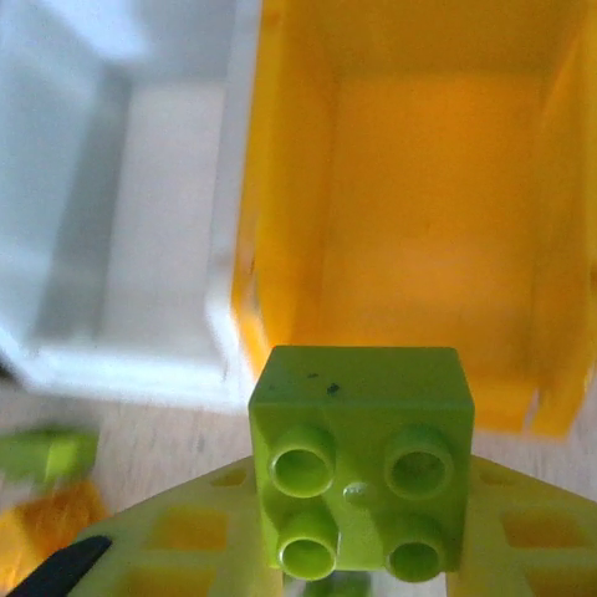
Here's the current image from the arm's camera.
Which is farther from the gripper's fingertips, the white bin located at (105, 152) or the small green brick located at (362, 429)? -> the white bin
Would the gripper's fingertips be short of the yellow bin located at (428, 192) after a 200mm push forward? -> no
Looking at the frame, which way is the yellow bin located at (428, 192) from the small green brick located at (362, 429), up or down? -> up
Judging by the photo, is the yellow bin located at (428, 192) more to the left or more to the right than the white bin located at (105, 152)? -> right
